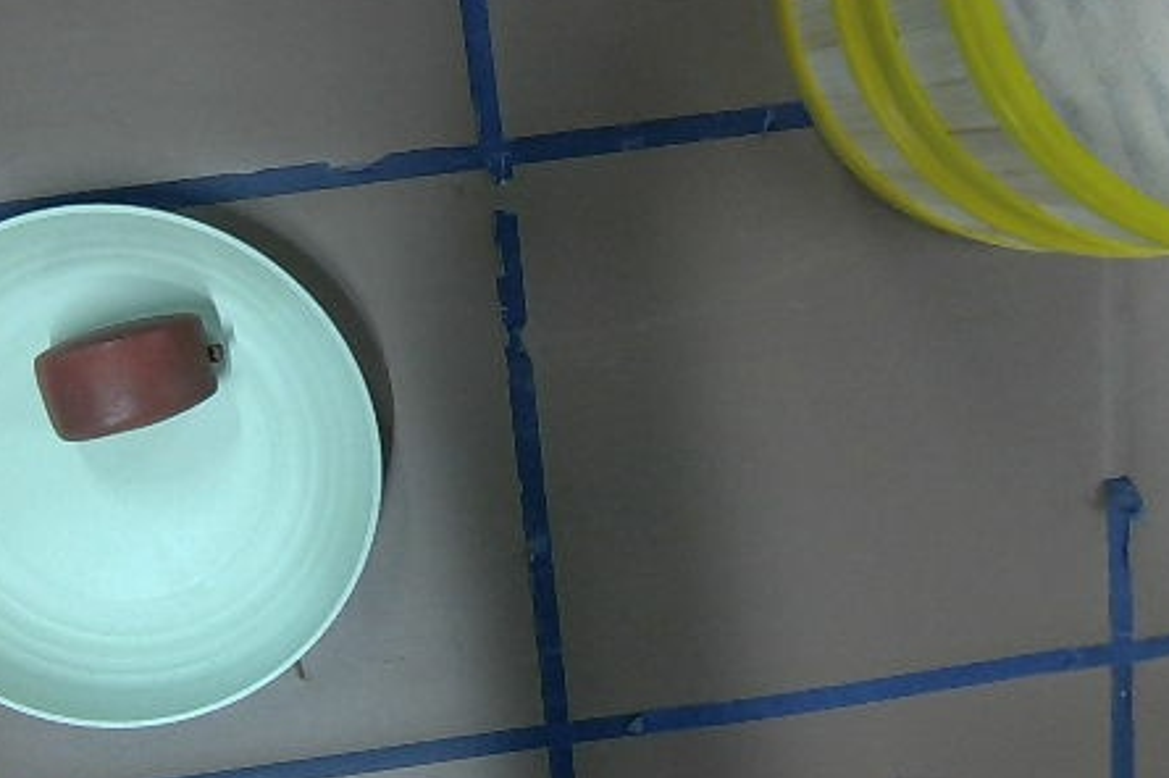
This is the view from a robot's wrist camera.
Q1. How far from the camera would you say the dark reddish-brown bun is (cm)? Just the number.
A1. 42.7

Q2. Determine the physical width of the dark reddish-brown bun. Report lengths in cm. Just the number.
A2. 3.7

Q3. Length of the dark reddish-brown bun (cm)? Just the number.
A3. 6.4

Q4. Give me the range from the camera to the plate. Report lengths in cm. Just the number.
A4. 48.5

